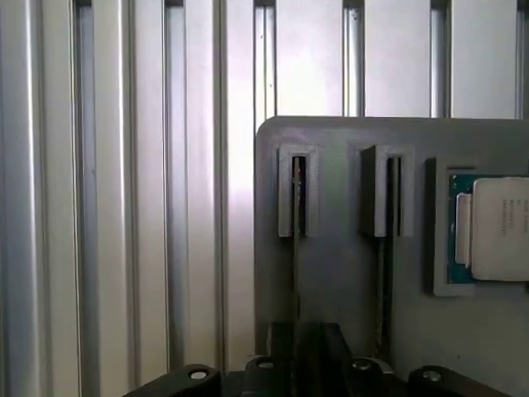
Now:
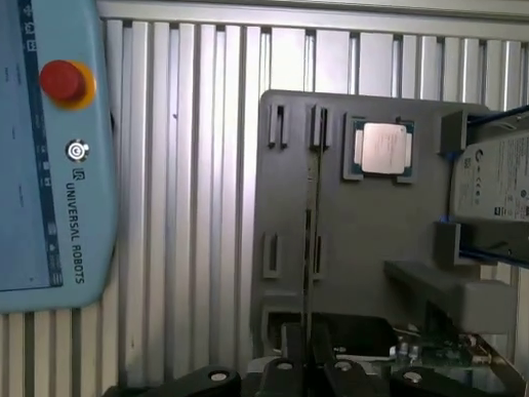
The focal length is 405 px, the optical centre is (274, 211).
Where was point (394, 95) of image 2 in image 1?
[519, 116]
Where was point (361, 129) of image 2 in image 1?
[467, 193]
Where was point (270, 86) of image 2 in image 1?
[275, 109]
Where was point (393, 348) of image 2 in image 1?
out of view
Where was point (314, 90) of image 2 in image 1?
[363, 112]
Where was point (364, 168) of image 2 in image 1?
[476, 273]
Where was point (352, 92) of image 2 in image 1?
[436, 111]
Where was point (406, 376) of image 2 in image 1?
on the gripper
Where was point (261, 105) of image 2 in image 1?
[260, 146]
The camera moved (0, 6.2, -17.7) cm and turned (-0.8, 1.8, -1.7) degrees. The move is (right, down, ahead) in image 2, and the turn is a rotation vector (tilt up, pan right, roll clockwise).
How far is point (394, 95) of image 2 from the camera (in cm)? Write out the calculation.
Same point in image 1: (519, 116)
Lens distortion: small
With the camera's turn undone = (519, 116) rotated by (0.8, -1.8, 1.7) degrees = (505, 119)
Shift in x = 505 - 394 = 111 px
Pixels from centre = 505 - 274 = 231 px
Depth = (focal length × move right - pixels from centre × move ahead) / shift = (405 × 0 - 231 × (-17.7)) / 111 = (0 - (-4088.7)) / 111 = 4088.7 / 111 = 36.8 cm
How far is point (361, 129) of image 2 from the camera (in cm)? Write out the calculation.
Same point in image 1: (467, 193)
Lens distortion: small
With the camera's turn undone = (467, 193) rotated by (0.8, -1.8, 1.7) degrees = (452, 193)
Shift in x = 452 - 361 = 91 px
Pixels from centre = 452 - 274 = 178 px
Depth = (focal length × move right - pixels from centre × move ahead) / shift = (405 × 0 - 178 × (-17.7)) / 91 = (0 - (-3150.6)) / 91 = 3150.6 / 91 = 34.6 cm
